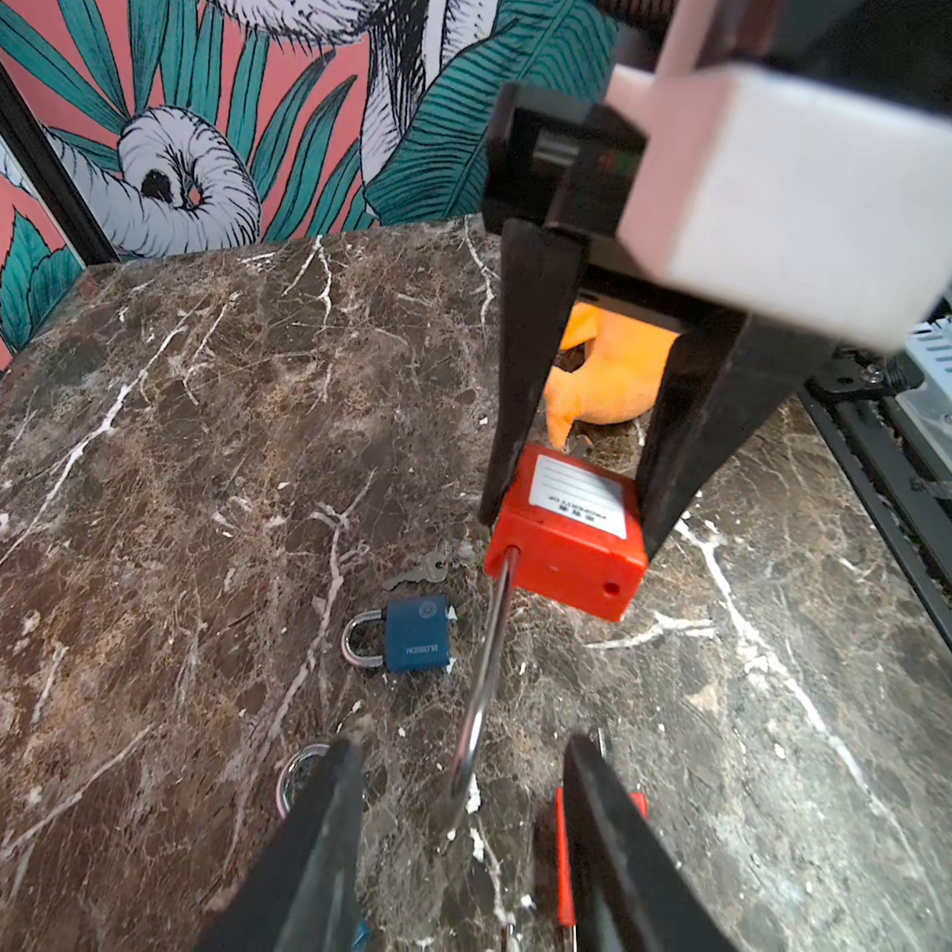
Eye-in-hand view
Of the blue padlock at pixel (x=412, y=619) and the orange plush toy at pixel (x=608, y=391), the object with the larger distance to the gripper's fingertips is the orange plush toy.
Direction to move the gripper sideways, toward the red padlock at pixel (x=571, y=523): right.
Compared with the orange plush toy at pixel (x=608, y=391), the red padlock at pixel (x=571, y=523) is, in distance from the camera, closer.
